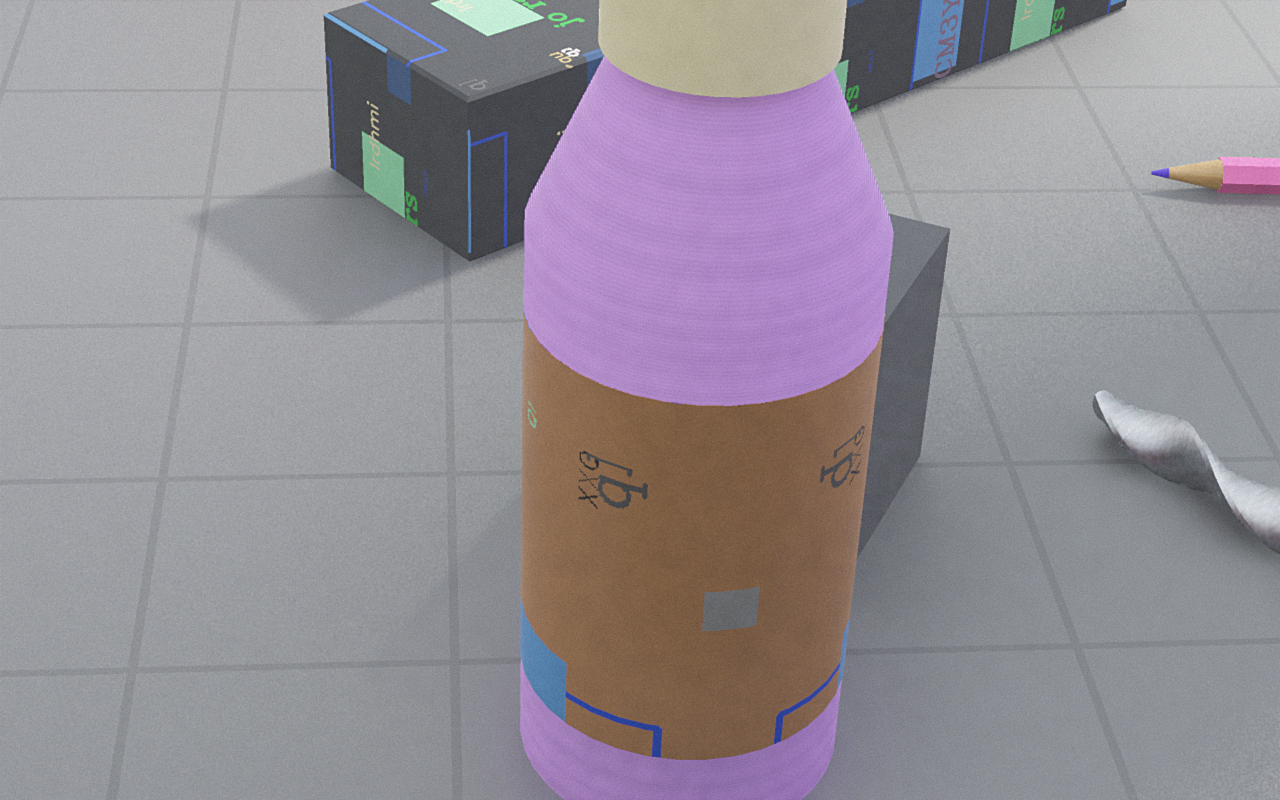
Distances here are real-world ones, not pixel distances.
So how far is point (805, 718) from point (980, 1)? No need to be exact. around 253 millimetres
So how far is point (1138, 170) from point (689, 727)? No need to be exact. around 231 millimetres
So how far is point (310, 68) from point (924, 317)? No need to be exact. around 201 millimetres
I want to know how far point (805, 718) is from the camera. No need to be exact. around 314 millimetres
